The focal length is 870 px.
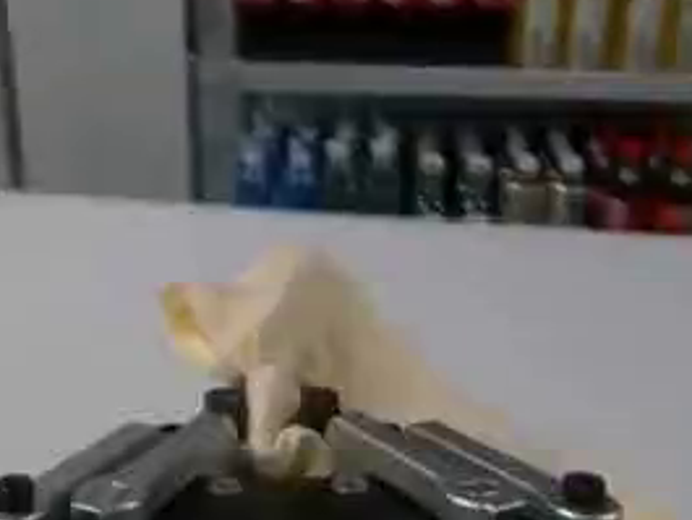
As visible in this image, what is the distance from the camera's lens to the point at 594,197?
4.651 ft

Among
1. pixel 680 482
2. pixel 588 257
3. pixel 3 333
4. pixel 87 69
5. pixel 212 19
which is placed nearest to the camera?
pixel 680 482

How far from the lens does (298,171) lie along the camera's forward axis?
1422 millimetres

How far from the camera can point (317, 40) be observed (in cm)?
137.4

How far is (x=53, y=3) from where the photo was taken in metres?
1.946

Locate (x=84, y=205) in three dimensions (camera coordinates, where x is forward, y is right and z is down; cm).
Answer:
(66.6, -20.8, -4.3)

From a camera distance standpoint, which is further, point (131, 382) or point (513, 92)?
point (513, 92)

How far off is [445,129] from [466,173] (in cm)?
16.6

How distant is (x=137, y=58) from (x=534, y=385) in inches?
67.52

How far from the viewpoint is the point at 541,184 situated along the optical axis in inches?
55.55

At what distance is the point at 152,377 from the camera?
46.0cm

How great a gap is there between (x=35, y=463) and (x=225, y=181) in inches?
43.83

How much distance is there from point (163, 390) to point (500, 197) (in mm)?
1069

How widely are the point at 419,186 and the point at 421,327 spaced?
936 millimetres

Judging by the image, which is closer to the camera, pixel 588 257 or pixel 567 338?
pixel 567 338

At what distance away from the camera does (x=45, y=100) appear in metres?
2.045

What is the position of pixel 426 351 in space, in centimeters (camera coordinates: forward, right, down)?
(49.9, 4.3, 5.0)

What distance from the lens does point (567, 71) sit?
1346 mm

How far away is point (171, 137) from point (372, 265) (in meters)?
1.567

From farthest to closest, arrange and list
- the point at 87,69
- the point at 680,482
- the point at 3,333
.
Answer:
the point at 87,69, the point at 3,333, the point at 680,482

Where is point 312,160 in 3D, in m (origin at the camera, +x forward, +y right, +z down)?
(1.433, -0.059, -0.166)

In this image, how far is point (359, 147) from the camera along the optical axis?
1438 millimetres
